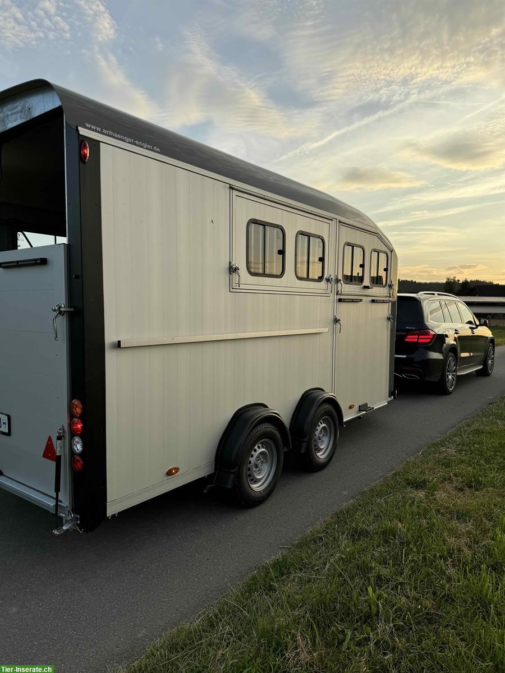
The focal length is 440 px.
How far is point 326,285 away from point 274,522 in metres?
2.58

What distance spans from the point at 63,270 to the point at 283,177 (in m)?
2.58

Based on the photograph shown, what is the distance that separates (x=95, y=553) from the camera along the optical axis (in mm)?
3252

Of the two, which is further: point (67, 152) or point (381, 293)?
point (381, 293)

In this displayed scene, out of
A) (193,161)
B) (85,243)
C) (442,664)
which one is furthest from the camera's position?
(193,161)

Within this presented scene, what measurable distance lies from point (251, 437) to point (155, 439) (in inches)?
35.4

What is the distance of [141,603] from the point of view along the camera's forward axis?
2.70 meters

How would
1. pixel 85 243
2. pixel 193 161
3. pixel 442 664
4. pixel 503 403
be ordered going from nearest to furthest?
pixel 442 664
pixel 85 243
pixel 193 161
pixel 503 403

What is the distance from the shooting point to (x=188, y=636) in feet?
7.48

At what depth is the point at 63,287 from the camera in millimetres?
2742

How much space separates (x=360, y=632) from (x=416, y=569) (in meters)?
0.66

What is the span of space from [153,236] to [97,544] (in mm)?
2336

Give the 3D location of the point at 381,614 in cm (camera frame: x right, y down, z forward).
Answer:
(68, 146, 233)

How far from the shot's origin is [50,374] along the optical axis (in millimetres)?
2930

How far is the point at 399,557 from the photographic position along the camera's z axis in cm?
284

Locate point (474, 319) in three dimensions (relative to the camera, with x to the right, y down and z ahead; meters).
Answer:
(5.18, -0.39, 10.37)

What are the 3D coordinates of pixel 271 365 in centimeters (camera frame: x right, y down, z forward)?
(19, 28, 431)

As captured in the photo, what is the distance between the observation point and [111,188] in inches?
111

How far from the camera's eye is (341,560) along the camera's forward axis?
112 inches

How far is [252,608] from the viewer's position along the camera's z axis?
2.43 m

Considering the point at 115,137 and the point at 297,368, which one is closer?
the point at 115,137

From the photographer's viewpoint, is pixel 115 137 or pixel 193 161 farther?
pixel 193 161

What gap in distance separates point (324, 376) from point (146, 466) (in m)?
2.57
